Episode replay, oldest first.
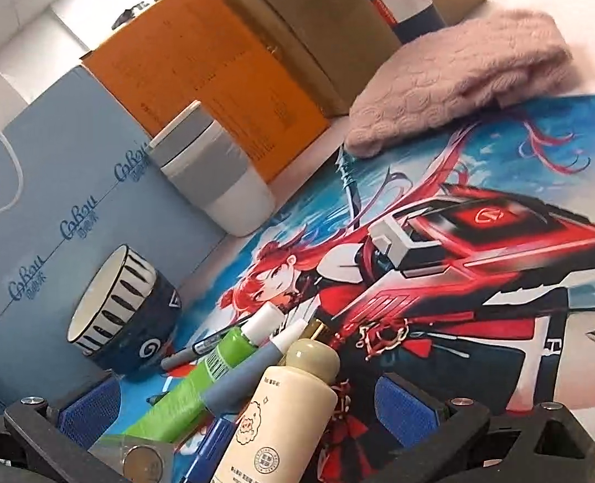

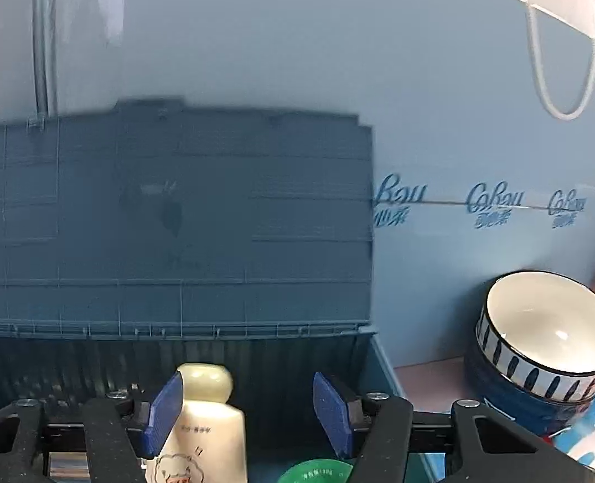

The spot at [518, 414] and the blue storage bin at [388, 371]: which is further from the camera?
the spot at [518, 414]

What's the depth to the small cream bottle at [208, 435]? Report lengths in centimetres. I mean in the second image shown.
15.1 centimetres

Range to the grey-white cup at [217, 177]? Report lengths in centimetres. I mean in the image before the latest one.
40.9 centimetres

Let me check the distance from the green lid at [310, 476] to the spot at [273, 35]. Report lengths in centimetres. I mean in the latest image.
20.2 centimetres

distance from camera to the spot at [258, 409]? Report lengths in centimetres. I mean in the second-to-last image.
17.8 centimetres

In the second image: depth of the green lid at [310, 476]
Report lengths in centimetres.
16.7 centimetres

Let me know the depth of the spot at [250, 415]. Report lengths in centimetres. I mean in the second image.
20.2 centimetres

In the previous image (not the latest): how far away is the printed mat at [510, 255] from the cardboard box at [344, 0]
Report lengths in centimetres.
43.7 centimetres

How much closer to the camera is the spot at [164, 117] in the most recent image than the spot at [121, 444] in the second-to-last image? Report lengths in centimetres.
3.5 centimetres

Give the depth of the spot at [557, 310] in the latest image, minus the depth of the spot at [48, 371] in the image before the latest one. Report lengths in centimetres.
-12.1 centimetres

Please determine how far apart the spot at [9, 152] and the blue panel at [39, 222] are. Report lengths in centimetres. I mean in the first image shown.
8.4 centimetres

